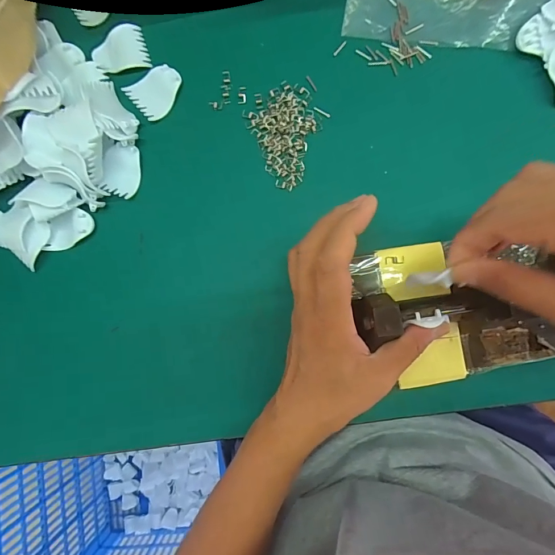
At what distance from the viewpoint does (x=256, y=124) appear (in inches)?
12.34

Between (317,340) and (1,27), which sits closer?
(317,340)

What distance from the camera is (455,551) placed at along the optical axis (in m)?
0.22

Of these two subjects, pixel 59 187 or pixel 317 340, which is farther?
pixel 59 187

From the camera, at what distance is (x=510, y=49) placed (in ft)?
0.98

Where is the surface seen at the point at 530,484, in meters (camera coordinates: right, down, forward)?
(0.239, 0.195, 0.347)

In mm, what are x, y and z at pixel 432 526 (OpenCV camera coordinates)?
(103, 165, 244)

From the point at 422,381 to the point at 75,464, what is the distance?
93.7 cm

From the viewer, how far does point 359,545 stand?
0.734 feet

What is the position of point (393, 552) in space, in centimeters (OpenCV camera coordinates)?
(6.9, 16.3, 21.8)

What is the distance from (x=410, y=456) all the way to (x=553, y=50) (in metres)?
0.36

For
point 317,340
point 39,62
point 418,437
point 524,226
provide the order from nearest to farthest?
point 524,226 → point 317,340 → point 39,62 → point 418,437

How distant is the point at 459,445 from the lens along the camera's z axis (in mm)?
358

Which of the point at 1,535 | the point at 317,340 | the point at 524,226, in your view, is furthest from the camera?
the point at 1,535

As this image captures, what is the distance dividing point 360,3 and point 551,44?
0.15 metres

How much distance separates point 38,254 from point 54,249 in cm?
1.2

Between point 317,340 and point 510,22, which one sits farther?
point 510,22

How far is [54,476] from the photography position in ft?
2.69

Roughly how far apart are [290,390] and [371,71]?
0.878 feet

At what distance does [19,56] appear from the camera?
28.8 centimetres

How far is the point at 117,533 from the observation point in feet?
3.21

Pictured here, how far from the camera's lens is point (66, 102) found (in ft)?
1.05

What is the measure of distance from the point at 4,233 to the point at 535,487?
538 millimetres
